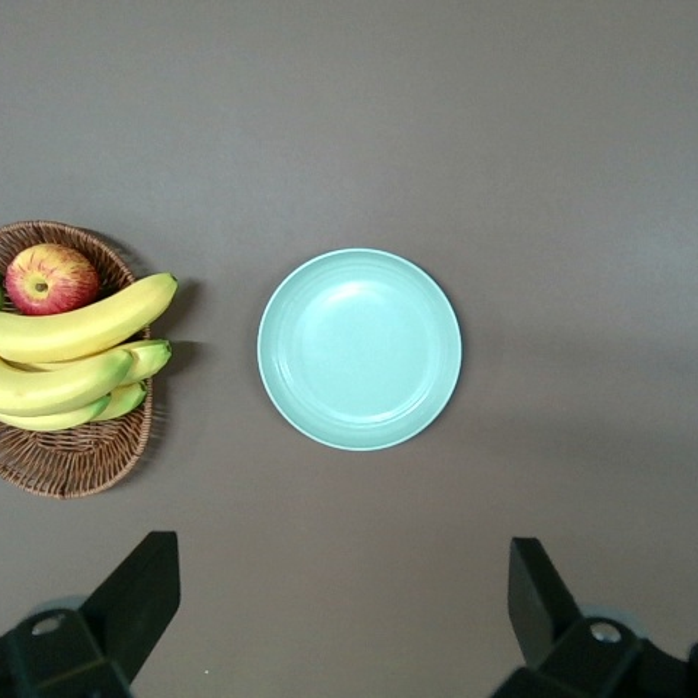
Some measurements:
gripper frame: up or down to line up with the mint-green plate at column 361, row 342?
up
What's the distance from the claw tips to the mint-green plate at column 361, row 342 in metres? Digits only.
0.410
